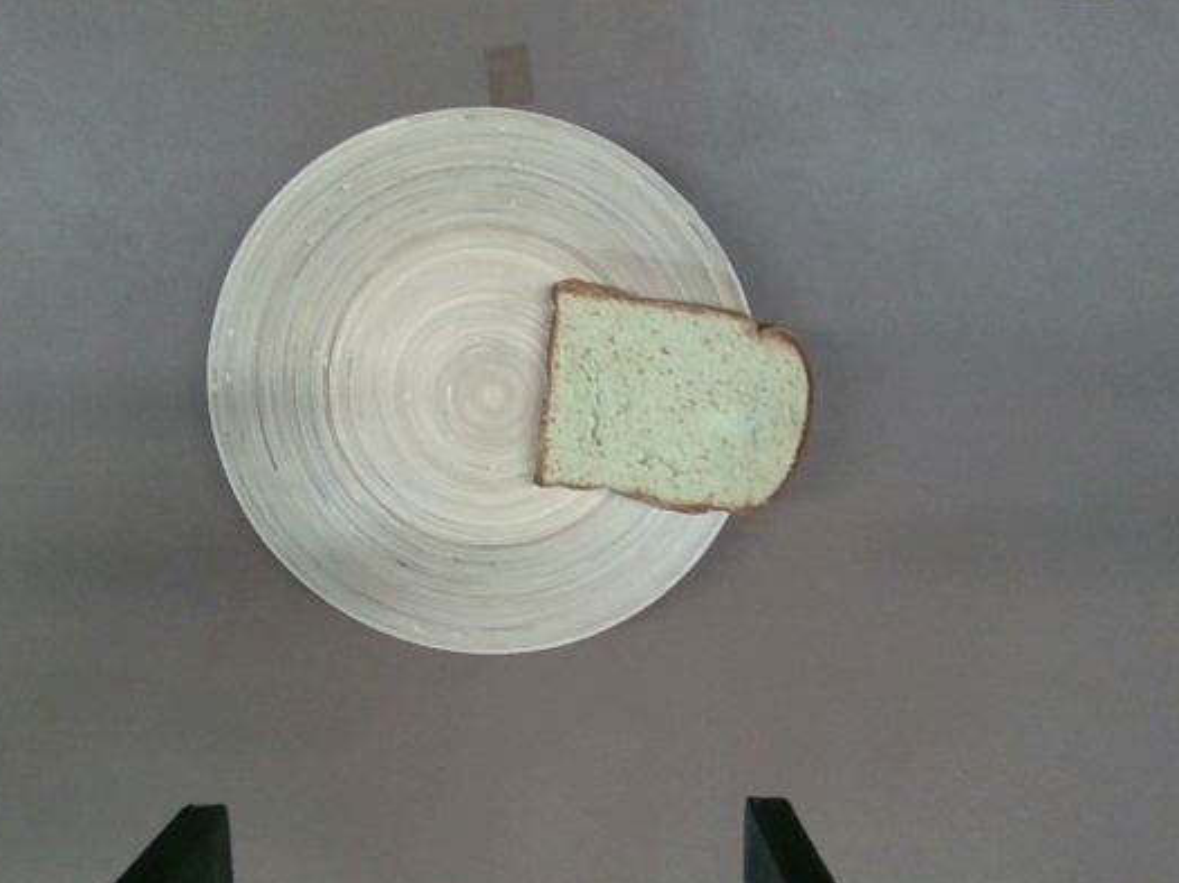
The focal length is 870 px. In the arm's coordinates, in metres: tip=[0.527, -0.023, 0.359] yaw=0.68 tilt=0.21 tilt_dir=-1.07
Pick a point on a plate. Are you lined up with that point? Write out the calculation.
Plate: pixel (384, 310)
Where the gripper would land: (549, 426)
Error right in the picture ≈ -0.092 m
Error up in the picture ≈ 0.064 m
Picture right, in the arm's axes = (cos(yaw), sin(yaw)) = (cos(0.68), sin(0.68)) = (0.778, 0.629)
Picture up, in the arm's axes = (-sin(yaw), cos(yaw)) = (-0.629, 0.778)
Move = error right × picture right + error up × picture up = -0.092 × (0.778, 0.629) + 0.064 × (-0.629, 0.778) = (-0.112, -0.008) m
Target = tip + move = (0.527, -0.023) + (-0.112, -0.008) = (0.415, -0.031) m
Distance to move = √((-0.112)² + (-0.008)²) = 0.112 m
Lined up (within 0.02 m)? 0.112 ≥ 0.02, so no
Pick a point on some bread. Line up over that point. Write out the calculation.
Bread: pixel (678, 402)
Where the gripper would land: (549, 426)
Error right in the picture ≈ 0.069 m
Error up in the picture ≈ 0.016 m
Picture right, in the arm's axes = (cos(yaw), sin(yaw)) = (cos(0.68), sin(0.68)) = (0.778, 0.629)
Picture up, in the arm's axes = (-sin(yaw), cos(yaw)) = (-0.629, 0.778)
Move = error right × picture right + error up × picture up = 0.069 × (0.778, 0.629) + 0.016 × (-0.629, 0.778) = (0.044, 0.056) m
Target = tip + move = (0.527, -0.023) + (0.044, 0.056) = (0.571, 0.033) m
Distance to move = √(0.044² + 0.056²) = 0.071 m
Lined up before moving (within 0.02 m)? 0.071 ≥ 0.02, so no
